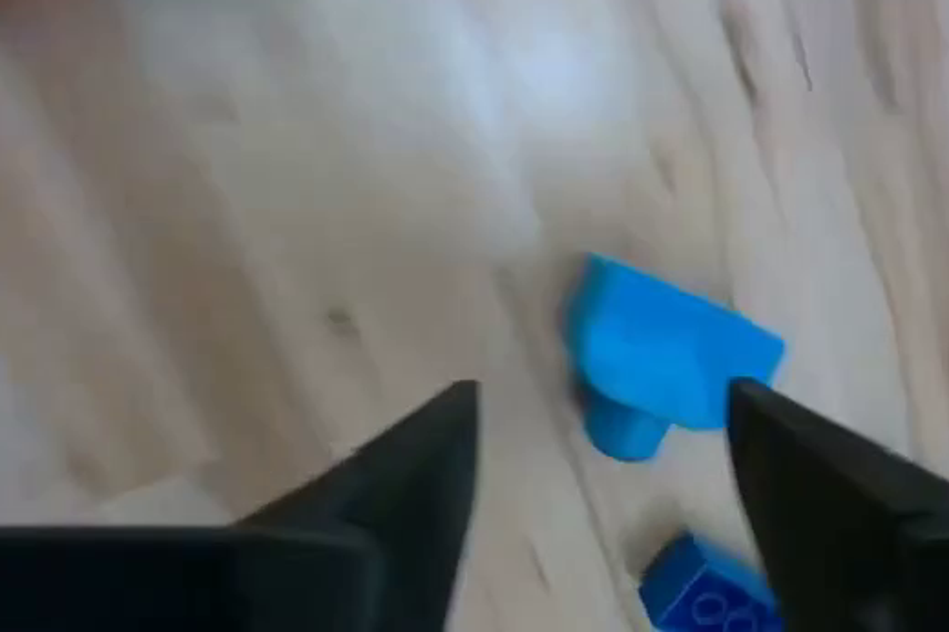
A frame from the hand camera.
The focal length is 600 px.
1. If a banner gradually covered the image from the top down, which of the light blue block located at x=672, y=357 or the darker blue block located at x=716, y=594 would be hidden first?
The light blue block.
2. If the screen darkens row by row starting at the top, which of the darker blue block located at x=716, y=594 or the light blue block located at x=672, y=357 goes dark first?
The light blue block.
